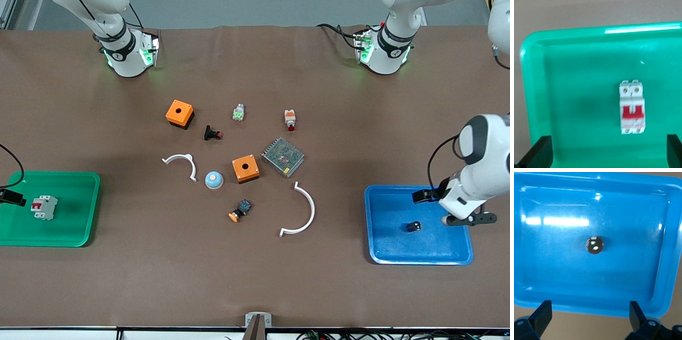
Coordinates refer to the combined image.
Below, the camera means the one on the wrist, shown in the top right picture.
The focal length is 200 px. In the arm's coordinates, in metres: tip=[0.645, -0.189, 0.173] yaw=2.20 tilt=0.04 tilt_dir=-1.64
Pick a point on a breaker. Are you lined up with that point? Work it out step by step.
Breaker: pixel (632, 113)
Spot straight below the gripper: (618, 91)
Offset right in the picture ~ 0.023 m
Offset up in the picture ~ -0.018 m
Picture right, in the arm's axes = (cos(yaw), sin(yaw)) = (cos(2.20), sin(2.20)) = (-0.589, 0.808)
Picture up, in the arm's axes = (-sin(yaw), cos(yaw)) = (-0.808, -0.589)
Move = offset right * picture right + offset up * picture up = 0.023 * (-0.589, 0.808) + (-0.018) * (-0.808, -0.589) = (0.001, 0.029) m
New position = tip + move = (0.645, -0.189) + (0.001, 0.029) = (0.646, -0.160) m
Length of the move = sqrt(0.001**2 + 0.029**2) = 0.029 m
Lined up (within 0.02 m)? 0.029 >= 0.02, so no
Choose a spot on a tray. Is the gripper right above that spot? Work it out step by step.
Tray: pixel (561, 77)
Spot straight below the gripper: (618, 91)
Offset right in the picture ~ -0.100 m
Offset up in the picture ~ 0.028 m
Picture right, in the arm's axes = (cos(yaw), sin(yaw)) = (cos(2.20), sin(2.20)) = (-0.589, 0.808)
Picture up, in the arm's axes = (-sin(yaw), cos(yaw)) = (-0.808, -0.589)
Move = offset right * picture right + offset up * picture up = -0.100 * (-0.589, 0.808) + 0.028 * (-0.808, -0.589) = (0.036, -0.097) m
New position = tip + move = (0.645, -0.189) + (0.036, -0.097) = (0.681, -0.286) m
Length of the move = sqrt(0.036**2 + (-0.097)**2) = 0.103 m
Lined up (within 0.02 m)? 0.103 >= 0.02, so no
